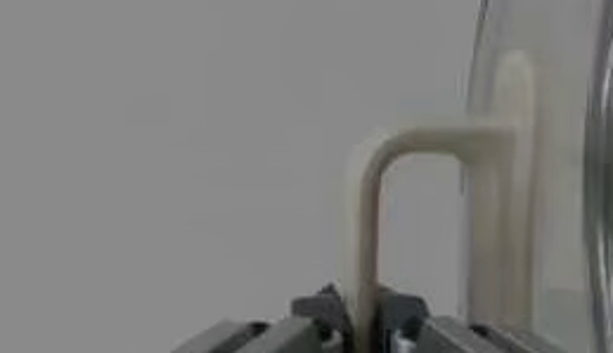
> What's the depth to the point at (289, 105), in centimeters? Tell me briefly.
The point at (289, 105) has a depth from the camera of 53.2 centimeters.
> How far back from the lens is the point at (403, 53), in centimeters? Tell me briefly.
The depth of the point at (403, 53) is 52.2 centimeters.
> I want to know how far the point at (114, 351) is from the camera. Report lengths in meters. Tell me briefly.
The estimated depth of the point at (114, 351) from the camera is 0.555 meters.
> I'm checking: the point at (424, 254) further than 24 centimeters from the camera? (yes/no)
Yes
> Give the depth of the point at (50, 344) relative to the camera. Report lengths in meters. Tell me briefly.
From the lens, the point at (50, 344) is about 0.557 meters away.
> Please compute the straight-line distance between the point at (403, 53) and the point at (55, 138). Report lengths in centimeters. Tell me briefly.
distance from the point at (403, 53) to the point at (55, 138) is roughly 24.4 centimeters
